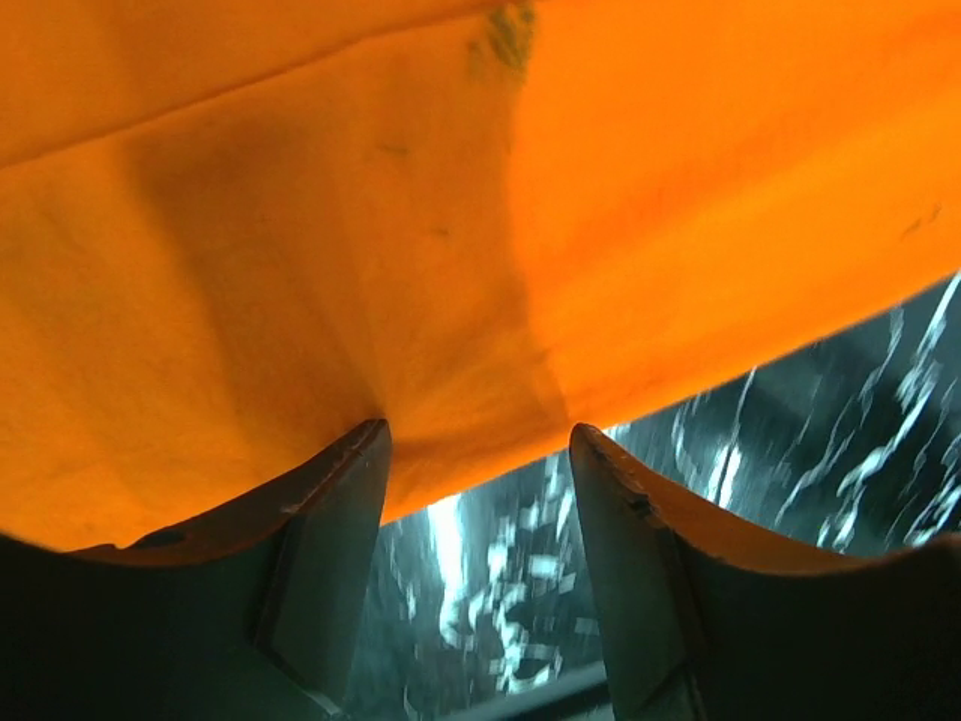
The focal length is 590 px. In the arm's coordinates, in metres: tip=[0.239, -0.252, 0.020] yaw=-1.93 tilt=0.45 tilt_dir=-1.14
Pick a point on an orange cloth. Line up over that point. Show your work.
Orange cloth: pixel (475, 224)
Where the gripper would land: (461, 416)
Offset right in the image ≈ 0.004 m
Offset up in the image ≈ 0.052 m
Image right, in the arm's axes = (cos(yaw), sin(yaw)) = (cos(-1.93), sin(-1.93)) = (-0.352, -0.936)
Image up, in the arm's axes = (-sin(yaw), cos(yaw)) = (0.936, -0.352)
Move = offset right × image right + offset up × image up = 0.004 × (-0.352, -0.936) + 0.052 × (0.936, -0.352) = (0.047, -0.022) m
Target = tip + move = (0.239, -0.252) + (0.047, -0.022) = (0.286, -0.274) m
Distance to move = √(0.047² + (-0.022)²) = 0.052 m
Lined up to begin with (within 0.02 m)? 0.052 ≥ 0.02, so no
